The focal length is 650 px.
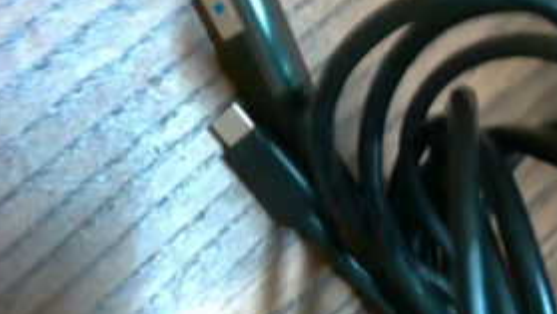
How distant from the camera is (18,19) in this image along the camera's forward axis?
0.142 meters

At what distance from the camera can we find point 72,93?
14.3cm

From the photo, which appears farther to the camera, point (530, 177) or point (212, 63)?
point (530, 177)

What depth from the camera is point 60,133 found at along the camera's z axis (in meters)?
0.141

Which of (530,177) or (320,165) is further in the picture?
(530,177)

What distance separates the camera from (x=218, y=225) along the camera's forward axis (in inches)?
5.84

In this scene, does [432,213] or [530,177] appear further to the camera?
[530,177]

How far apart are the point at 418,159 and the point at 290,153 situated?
0.102 ft

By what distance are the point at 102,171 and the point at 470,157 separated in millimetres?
79

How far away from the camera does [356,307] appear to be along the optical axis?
15.5cm

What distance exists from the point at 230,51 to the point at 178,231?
0.041m

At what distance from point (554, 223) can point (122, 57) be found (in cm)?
12.2

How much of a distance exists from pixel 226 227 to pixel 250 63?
0.037 metres

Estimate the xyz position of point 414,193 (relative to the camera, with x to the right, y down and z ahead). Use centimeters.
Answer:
(2.8, 0.7, 13.4)

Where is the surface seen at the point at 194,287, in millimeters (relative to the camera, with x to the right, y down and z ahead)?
(-17, 28, 145)

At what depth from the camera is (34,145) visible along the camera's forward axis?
0.139 metres

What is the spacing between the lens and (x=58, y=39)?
0.143 meters

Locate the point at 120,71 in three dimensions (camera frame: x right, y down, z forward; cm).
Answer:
(-3.2, -1.8, 14.6)

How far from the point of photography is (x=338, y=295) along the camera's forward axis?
155 millimetres

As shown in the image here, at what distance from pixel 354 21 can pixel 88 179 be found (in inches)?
2.83

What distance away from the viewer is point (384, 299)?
149mm
